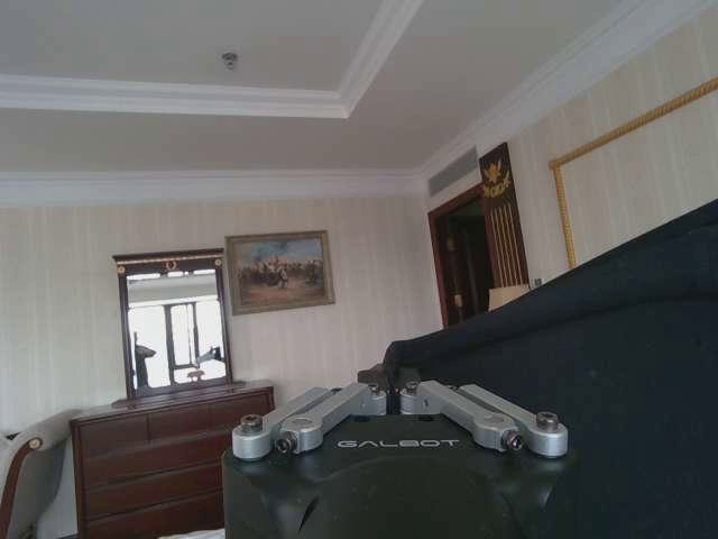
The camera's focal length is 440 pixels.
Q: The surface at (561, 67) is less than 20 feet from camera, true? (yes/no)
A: yes
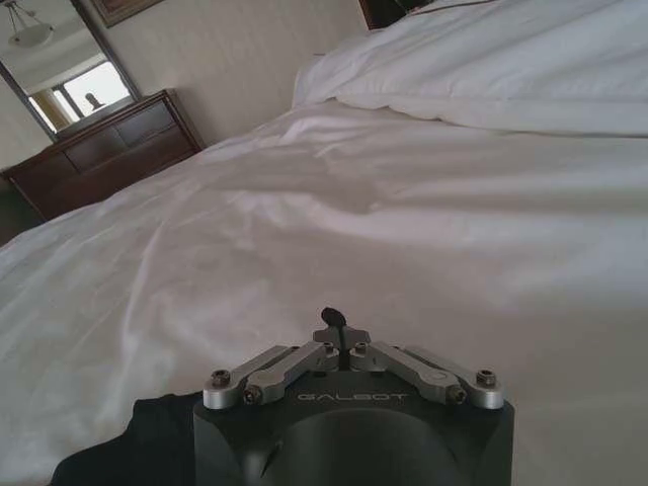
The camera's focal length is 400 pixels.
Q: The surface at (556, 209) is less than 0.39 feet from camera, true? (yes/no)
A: no
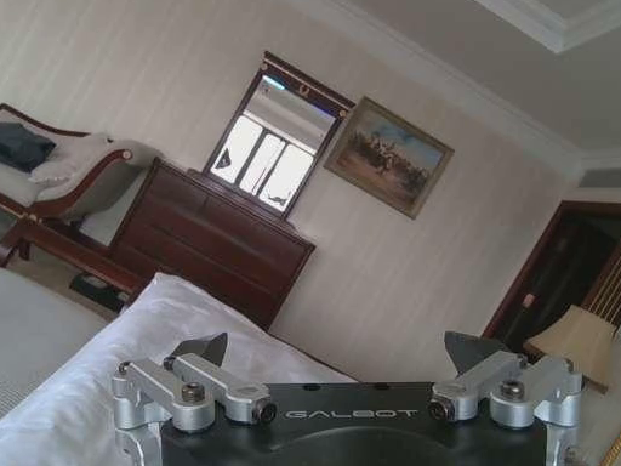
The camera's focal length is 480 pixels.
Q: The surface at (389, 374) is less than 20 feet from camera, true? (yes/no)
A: yes
